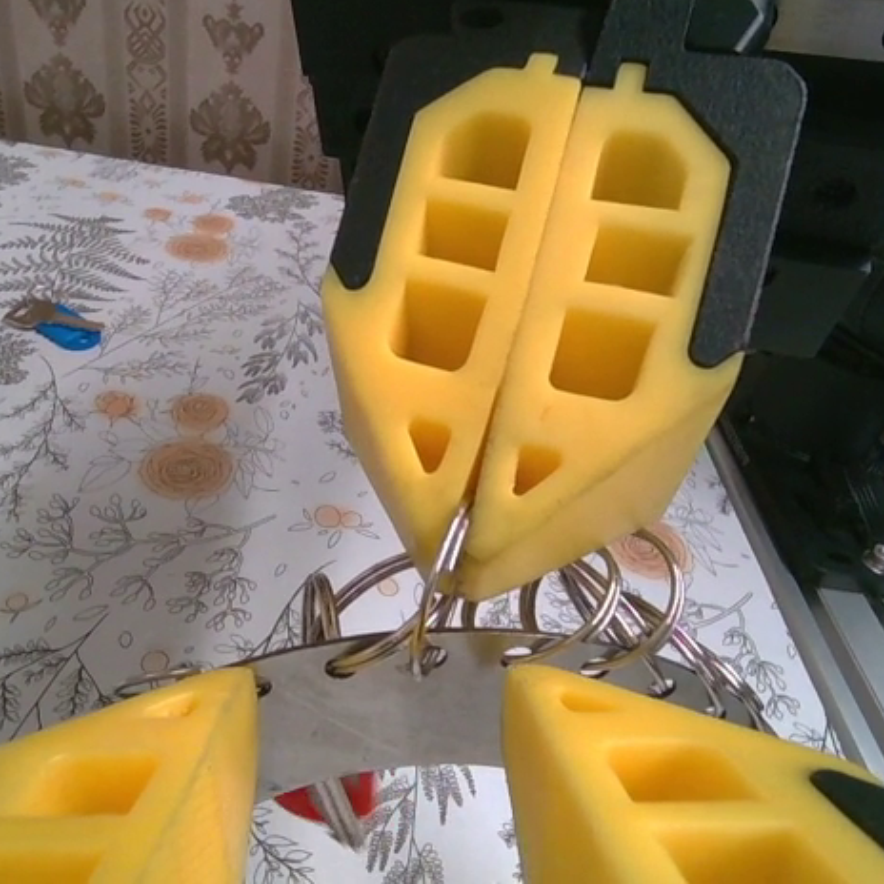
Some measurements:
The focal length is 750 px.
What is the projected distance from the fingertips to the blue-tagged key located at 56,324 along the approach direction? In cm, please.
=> about 30.3 centimeters
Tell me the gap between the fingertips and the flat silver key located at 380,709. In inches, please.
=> about 0.2 inches
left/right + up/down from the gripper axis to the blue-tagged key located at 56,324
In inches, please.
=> left by 6.5 inches, down by 1.9 inches
